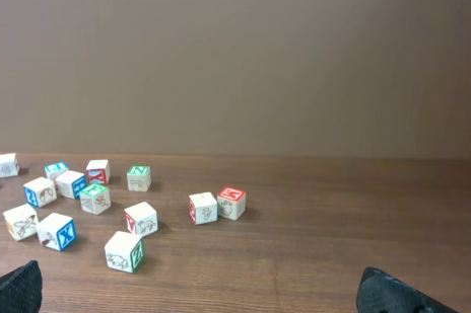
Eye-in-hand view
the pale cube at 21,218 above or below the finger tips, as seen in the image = Above.
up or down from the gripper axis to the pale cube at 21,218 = Down.
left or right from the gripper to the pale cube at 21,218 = Left.
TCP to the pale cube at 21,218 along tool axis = 26 centimeters.
